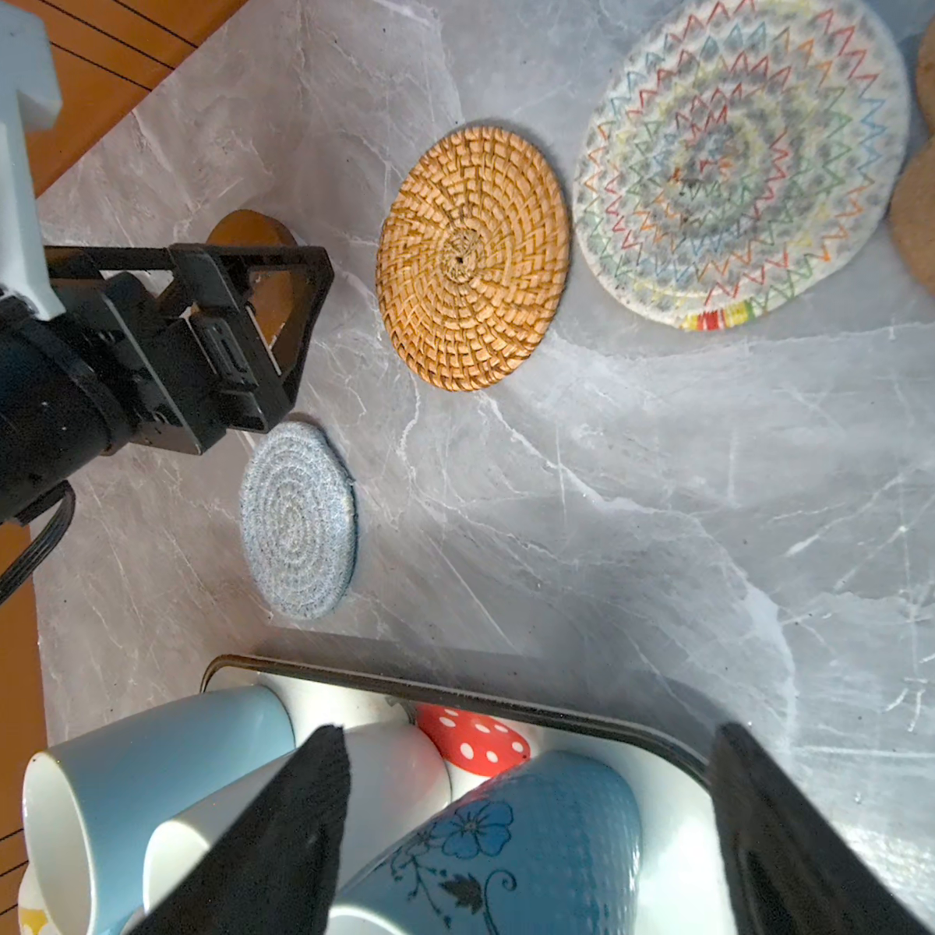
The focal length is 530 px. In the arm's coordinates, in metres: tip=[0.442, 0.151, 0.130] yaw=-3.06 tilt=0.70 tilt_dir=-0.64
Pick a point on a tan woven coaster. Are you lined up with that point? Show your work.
Tan woven coaster: pixel (474, 248)
Going straight down, the gripper lands at: (700, 593)
Error right in the picture ≈ -0.098 m
Error up in the picture ≈ 0.131 m
Picture right, in the arm's axes = (cos(yaw), sin(yaw)) = (cos(-3.06), sin(-3.06)) = (-0.997, -0.082)
Picture up, in the arm's axes = (-sin(yaw), cos(yaw)) = (0.082, -0.997)
Move = error right × picture right + error up × picture up = -0.098 × (-0.997, -0.082) + 0.131 × (0.082, -0.997) = (0.108, -0.123) m
New position = tip + move = (0.442, 0.151) + (0.108, -0.123) = (0.550, 0.028) m
Distance to move = √(0.108² + (-0.123)²) = 0.164 m
Lined up (within 0.02 m)? 0.164 ≥ 0.02, so no
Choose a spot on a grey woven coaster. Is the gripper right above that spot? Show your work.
Grey woven coaster: pixel (298, 504)
Going straight down, the gripper lands at: (700, 593)
Error right in the picture ≈ -0.232 m
Error up in the picture ≈ 0.016 m
Picture right, in the arm's axes = (cos(yaw), sin(yaw)) = (cos(-3.06), sin(-3.06)) = (-0.997, -0.082)
Picture up, in the arm's axes = (-sin(yaw), cos(yaw)) = (0.082, -0.997)
Move = error right × picture right + error up × picture up = -0.232 × (-0.997, -0.082) + 0.016 × (0.082, -0.997) = (0.233, 0.003) m
New position = tip + move = (0.442, 0.151) + (0.233, 0.003) = (0.675, 0.154) m
Distance to move = √(0.233² + 0.003²) = 0.233 m
Lined up (within 0.02 m)? 0.233 ≥ 0.02, so no
